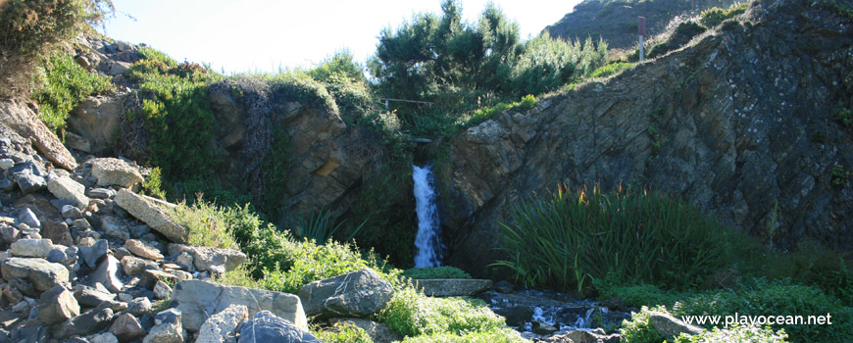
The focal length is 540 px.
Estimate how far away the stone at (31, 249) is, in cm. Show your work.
Edges: (10, 248), (53, 248)
Physical size ≈ 39.2 cm
Size in pixels = 53 - 10 = 43 px
Distance = focal length · physical size / size in pixels = 540 · 39.2 / 43 = 492.3 cm
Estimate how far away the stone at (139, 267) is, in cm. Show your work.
Edges: (121, 265), (158, 265)
Physical size ≈ 35.9 cm
Size in pixels = 158 - 121 = 37 px
Distance = focal length · physical size / size in pixels = 540 · 35.9 / 37 = 523.9 cm
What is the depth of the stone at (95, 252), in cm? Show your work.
Edges: (80, 256), (108, 245)
Physical size ≈ 28.7 cm
Size in pixels = √((108 - 80)² + (256 - 245)²) = 30 px
Distance = focal length · physical size / size in pixels = 540 · 28.7 / 30 = 516.6 cm
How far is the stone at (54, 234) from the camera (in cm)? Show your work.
Edges: (40, 232), (70, 232)
Physical size ≈ 30.5 cm
Size in pixels = 70 - 40 = 30 px
Distance = focal length · physical size / size in pixels = 540 · 30.5 / 30 = 549.0 cm
